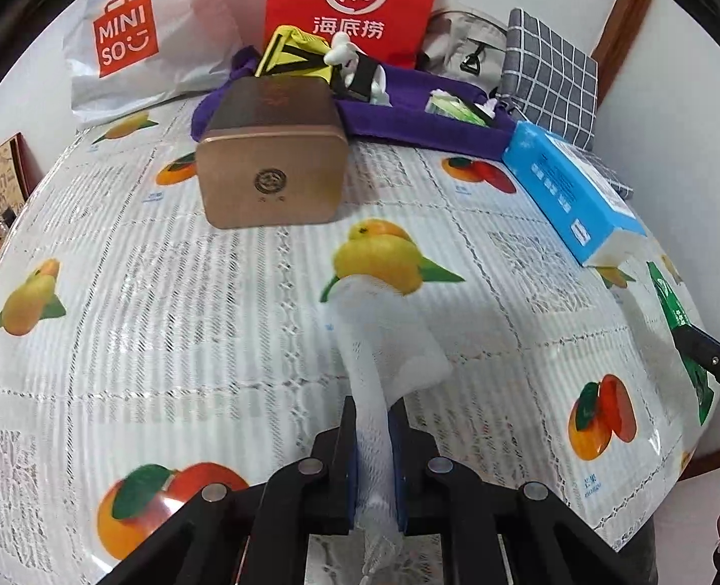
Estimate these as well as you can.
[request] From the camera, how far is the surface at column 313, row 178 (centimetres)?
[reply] roughly 16.1 cm
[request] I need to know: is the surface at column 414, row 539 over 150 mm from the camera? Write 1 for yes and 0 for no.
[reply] 0
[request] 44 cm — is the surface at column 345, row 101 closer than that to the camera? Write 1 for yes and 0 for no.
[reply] 1
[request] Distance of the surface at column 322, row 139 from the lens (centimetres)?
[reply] roughly 14.3 cm
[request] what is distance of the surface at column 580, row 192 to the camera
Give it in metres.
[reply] roughly 0.207 m
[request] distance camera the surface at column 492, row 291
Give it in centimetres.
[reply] roughly 18.1 cm
